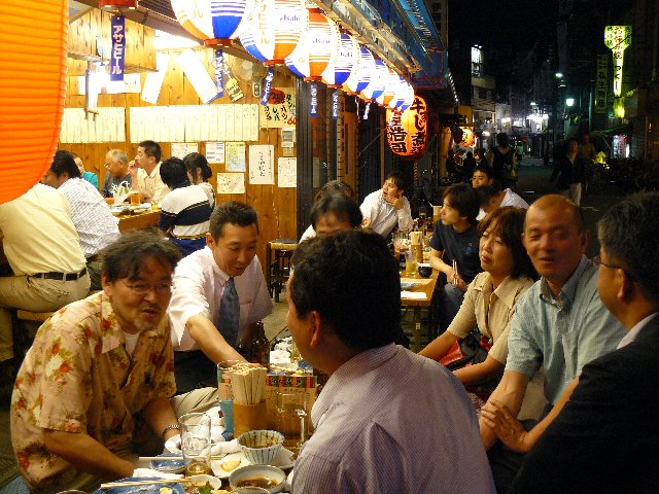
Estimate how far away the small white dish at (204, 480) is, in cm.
280.5
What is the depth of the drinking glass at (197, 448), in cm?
295.9
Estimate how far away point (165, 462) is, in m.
2.998
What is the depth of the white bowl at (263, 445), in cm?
306.2
